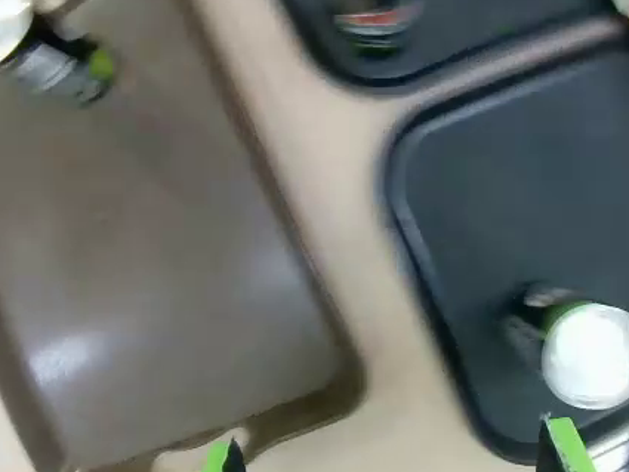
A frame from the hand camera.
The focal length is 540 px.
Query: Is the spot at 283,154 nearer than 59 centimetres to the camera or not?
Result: Yes
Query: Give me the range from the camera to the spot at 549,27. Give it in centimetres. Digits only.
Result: 34.1
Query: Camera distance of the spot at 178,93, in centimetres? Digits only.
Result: 37.0
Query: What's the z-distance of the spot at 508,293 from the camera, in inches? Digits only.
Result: 13.8
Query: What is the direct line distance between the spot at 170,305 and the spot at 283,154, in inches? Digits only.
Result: 5.2
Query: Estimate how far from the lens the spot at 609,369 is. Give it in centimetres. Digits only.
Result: 22.2
